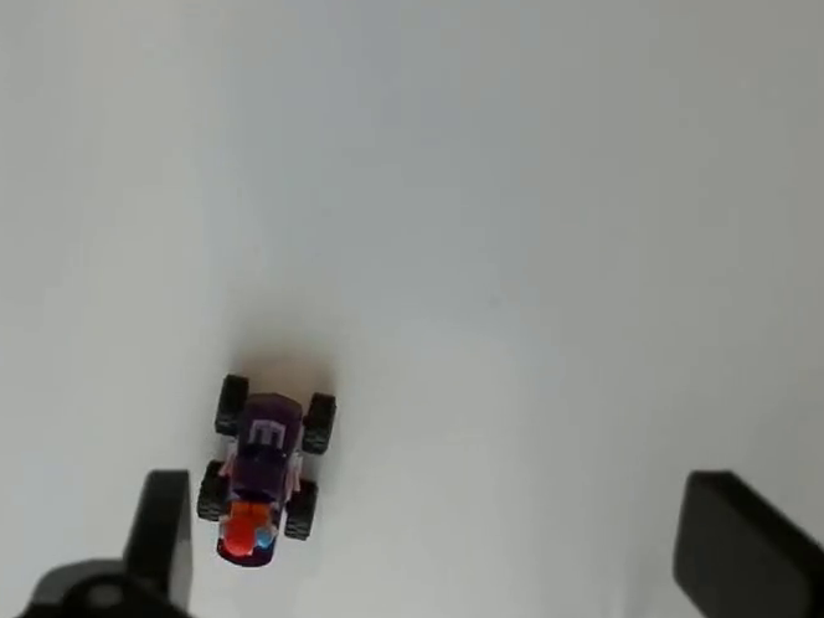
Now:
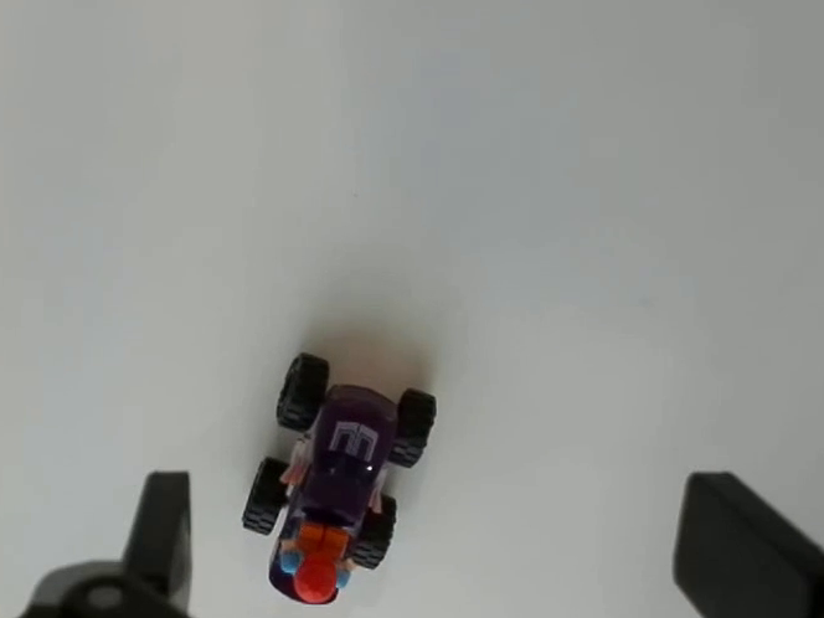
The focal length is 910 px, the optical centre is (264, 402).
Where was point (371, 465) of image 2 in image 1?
[284, 452]
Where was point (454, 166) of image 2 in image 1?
[329, 218]
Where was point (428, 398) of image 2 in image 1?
[330, 399]
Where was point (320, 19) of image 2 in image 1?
[213, 121]
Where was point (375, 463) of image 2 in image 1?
[287, 450]
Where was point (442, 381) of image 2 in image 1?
[343, 385]
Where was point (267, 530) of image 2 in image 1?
[216, 516]
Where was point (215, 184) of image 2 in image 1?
[149, 253]
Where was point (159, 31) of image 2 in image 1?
[94, 145]
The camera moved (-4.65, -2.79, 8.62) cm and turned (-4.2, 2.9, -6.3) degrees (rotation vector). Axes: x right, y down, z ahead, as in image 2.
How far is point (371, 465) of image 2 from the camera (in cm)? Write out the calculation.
Same point in image 1: (284, 452)
Lens distortion: small
Corrected for the turn = (284, 452) rotated by (4.2, -2.9, 6.3) degrees = (236, 385)
Disparity in x = 236 − 371 = -135 px
Pixels from centre = 236 − 264 = -28 px
Depth = (focal length × move right − pixels from centre × move ahead) / disparity = (910 × (-4.65) − (-28) × 8.62) / (-135) = (-4231.5 − (-241.36)) / (-135) = -3990.14 / (-135) = 29.6 cm
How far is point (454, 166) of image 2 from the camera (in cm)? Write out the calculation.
Same point in image 1: (329, 218)
Lens distortion: small
Corrected for the turn = (329, 218) rotated by (4.2, -2.9, 6.3) degrees = (307, 154)
Disparity in x = 307 − 454 = -147 px
Pixels from centre = 307 − 264 = 43 px
Depth = (focal length × move right − pixels from centre × move ahead) / disparity = (910 × (-4.65) − 43 × 8.62) / (-147) = (-4231.5 − 370.66) / (-147) = -4602.16 / (-147) = 31.3 cm
